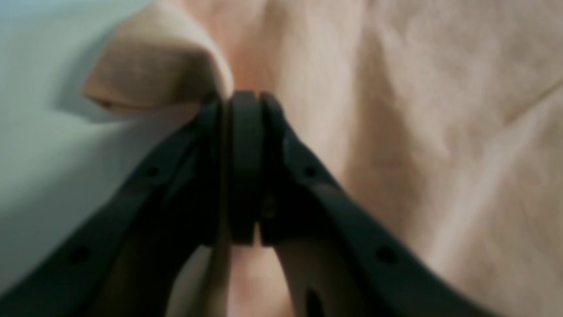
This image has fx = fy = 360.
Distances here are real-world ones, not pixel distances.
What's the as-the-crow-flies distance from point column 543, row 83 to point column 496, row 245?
3.2 in
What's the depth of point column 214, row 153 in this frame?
3.6 in
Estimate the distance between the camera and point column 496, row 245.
6.5 in
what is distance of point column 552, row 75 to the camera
7.3 in
